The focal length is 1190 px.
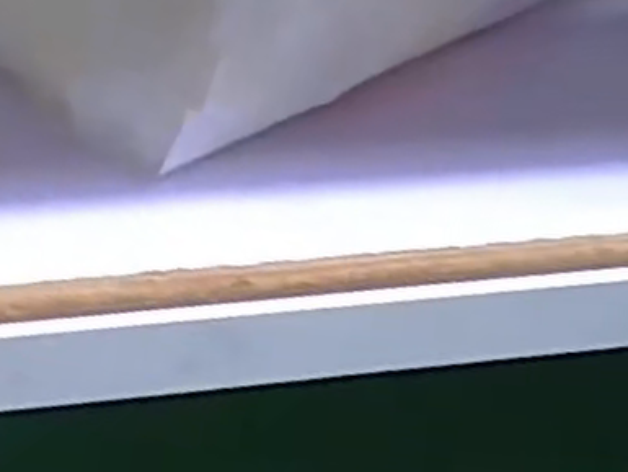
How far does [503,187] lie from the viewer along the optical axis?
46.5 cm

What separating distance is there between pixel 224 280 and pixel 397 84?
12.7 centimetres

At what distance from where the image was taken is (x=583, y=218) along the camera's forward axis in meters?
0.461

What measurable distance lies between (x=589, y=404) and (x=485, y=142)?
1.124 feet

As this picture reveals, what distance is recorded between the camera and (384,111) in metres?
0.472

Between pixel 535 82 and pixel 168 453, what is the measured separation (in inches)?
13.29

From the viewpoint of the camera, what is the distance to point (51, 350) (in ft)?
1.406

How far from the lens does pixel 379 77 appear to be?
1.584 feet

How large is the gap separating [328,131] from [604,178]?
110 millimetres

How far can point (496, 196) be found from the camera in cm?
46.1

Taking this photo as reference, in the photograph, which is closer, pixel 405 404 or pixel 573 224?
pixel 573 224

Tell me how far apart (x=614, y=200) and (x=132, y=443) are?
0.351 meters

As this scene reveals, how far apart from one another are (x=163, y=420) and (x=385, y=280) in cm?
32.4

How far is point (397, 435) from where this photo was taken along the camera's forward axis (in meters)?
0.784

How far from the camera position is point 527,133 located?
488mm

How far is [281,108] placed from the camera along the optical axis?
1.458ft

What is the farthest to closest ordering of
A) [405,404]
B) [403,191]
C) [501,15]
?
[405,404] > [501,15] > [403,191]

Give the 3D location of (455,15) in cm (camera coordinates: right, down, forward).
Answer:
(5.9, -9.3, 50.2)

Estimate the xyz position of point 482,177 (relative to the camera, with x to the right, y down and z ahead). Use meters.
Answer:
(0.064, -0.023, 0.466)

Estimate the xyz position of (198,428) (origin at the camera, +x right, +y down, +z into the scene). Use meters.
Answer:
(-0.071, 0.116, 0.728)

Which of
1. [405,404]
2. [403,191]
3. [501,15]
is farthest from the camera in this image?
[405,404]
